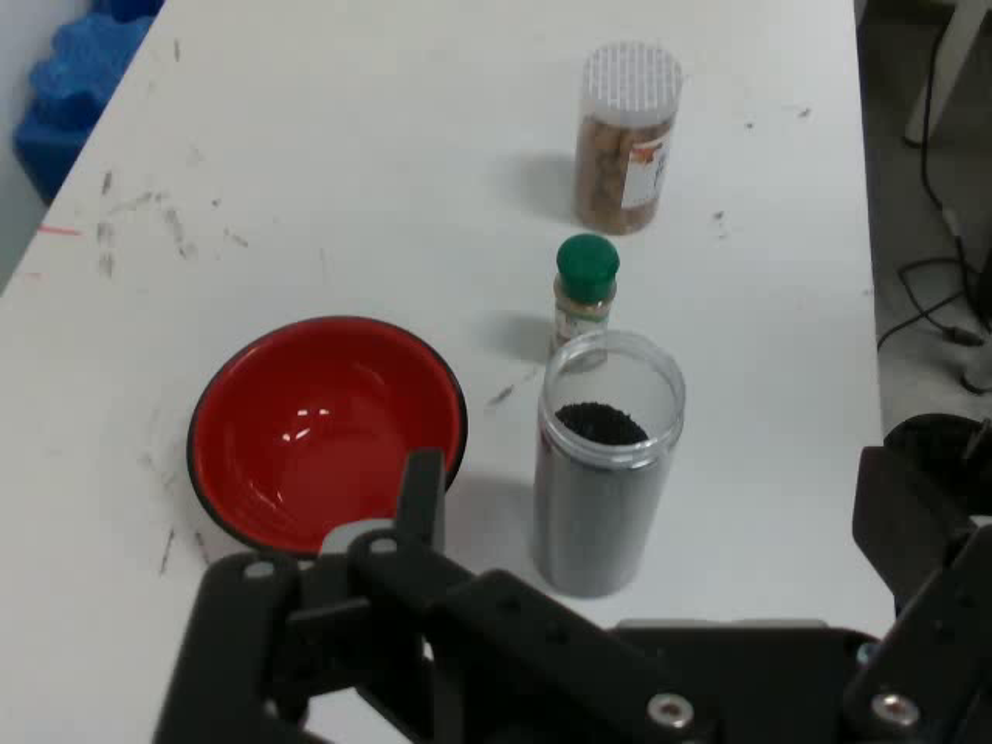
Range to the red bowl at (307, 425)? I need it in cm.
About 59 cm.

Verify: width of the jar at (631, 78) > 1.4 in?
Yes.

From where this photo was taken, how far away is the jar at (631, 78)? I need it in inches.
That's 23 in.

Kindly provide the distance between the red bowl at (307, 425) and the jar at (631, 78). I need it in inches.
About 12 in apart.

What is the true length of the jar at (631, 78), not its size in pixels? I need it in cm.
Best guess, 13 cm.

